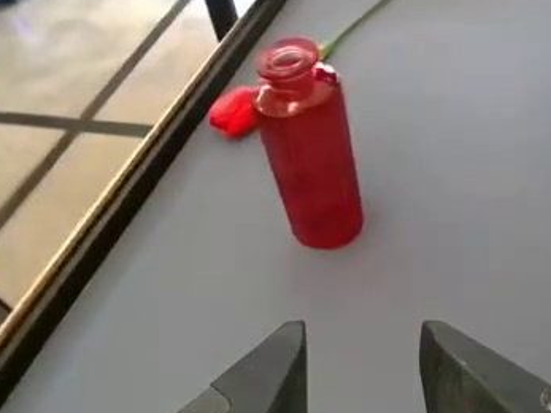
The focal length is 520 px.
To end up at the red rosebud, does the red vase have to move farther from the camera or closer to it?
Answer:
farther
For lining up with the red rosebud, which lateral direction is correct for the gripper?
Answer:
left
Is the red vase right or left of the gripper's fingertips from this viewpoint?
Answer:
left
